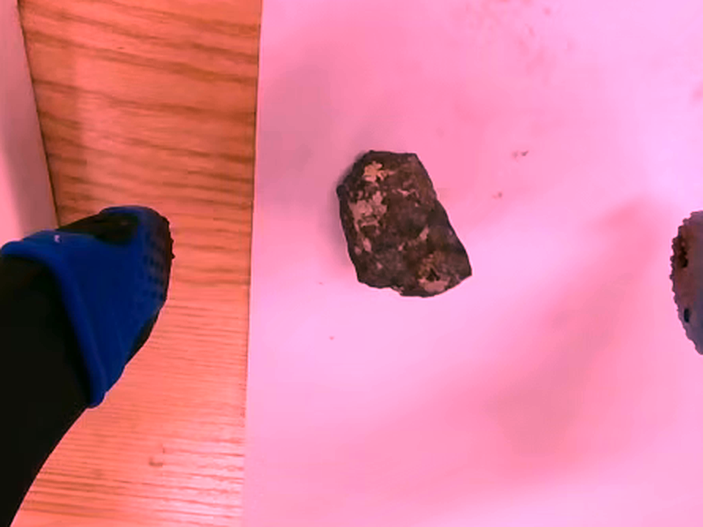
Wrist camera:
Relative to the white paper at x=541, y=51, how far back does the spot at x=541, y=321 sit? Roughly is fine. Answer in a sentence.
From the viewpoint, the spot at x=541, y=321 is farther than the white paper at x=541, y=51 by approximately 30 millimeters.
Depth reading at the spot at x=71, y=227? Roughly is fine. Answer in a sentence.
Seen from the camera, the spot at x=71, y=227 lies at a depth of 95 millimeters.
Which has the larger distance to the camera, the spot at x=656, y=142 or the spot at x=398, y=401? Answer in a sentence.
Comparing how far the spot at x=656, y=142 and the spot at x=398, y=401 are from the camera, the farther is the spot at x=398, y=401.
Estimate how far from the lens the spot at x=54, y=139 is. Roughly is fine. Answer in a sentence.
From the lens, the spot at x=54, y=139 is about 122 millimeters away.
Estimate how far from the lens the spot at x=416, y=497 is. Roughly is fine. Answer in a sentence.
The spot at x=416, y=497 appears at a camera distance of 170 millimeters.
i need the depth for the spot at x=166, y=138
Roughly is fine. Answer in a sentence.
Seen from the camera, the spot at x=166, y=138 lies at a depth of 121 millimeters.
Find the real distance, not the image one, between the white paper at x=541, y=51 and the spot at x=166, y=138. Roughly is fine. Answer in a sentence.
The direct distance between the white paper at x=541, y=51 and the spot at x=166, y=138 works out to 72 millimeters.
